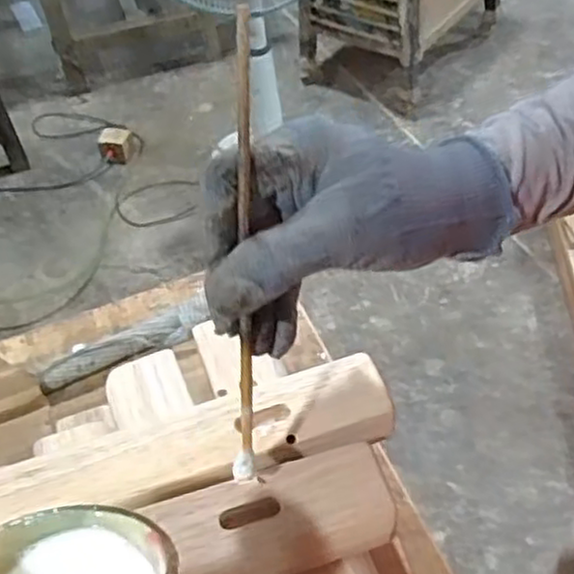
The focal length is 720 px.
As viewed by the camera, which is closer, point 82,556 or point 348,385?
point 82,556

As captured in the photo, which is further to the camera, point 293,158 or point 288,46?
point 288,46

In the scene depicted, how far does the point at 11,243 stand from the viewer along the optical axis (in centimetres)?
188.7

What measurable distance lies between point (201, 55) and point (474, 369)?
5.144 ft

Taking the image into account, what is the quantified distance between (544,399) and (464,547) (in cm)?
37.4

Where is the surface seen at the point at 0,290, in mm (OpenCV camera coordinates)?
(-702, 9, 1766)

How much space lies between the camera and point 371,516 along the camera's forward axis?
318 millimetres

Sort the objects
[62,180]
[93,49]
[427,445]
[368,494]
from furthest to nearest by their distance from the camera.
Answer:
1. [93,49]
2. [62,180]
3. [427,445]
4. [368,494]

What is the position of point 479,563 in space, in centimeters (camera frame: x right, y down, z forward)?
(33.3, 47.8, 121.6)

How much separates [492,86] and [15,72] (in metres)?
1.578

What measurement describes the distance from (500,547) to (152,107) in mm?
1655

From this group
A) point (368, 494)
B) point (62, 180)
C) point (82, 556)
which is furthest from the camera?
point (62, 180)

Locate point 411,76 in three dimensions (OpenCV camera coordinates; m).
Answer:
(0.345, -0.584, 2.001)

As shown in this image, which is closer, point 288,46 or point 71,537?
point 71,537

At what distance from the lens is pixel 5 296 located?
1752mm

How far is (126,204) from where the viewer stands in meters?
1.919

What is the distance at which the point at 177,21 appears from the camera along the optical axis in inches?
92.56

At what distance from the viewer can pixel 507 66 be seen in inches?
92.14

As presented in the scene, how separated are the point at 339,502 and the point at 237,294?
11.8 cm

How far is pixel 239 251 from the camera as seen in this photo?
27.2 cm

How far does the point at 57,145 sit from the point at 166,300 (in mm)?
1772

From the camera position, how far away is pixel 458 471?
4.389 ft

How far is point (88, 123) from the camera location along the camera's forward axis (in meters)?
2.265
